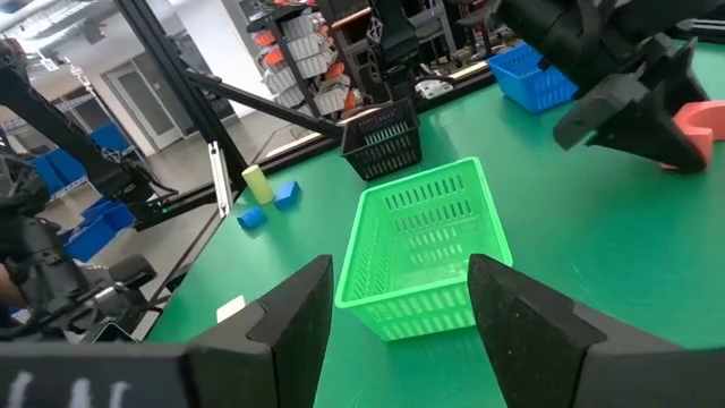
What depth does the camera see the pink block seen at column 700, row 115 at? Roughly is fine. Tell me briefly. Around 0.29 meters.
The pink block seen at column 700, row 115 is the target. How far do I shift sideways and vertically to align? Roughly is fine. Tell me briefly. About 0.25 meters right and 0.02 meters up.
